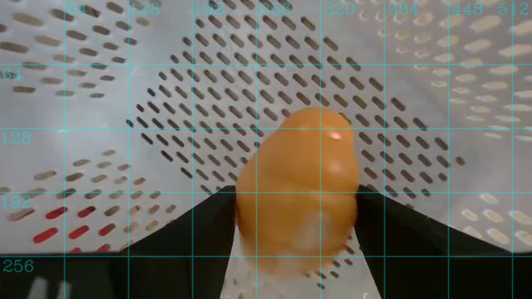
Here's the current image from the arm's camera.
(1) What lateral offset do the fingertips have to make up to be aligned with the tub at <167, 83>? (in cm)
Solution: Something like 6.5 cm to the left.
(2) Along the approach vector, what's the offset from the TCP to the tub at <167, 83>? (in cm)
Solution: 4.8 cm ahead.
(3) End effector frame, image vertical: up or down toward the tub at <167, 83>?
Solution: Move up in the image.
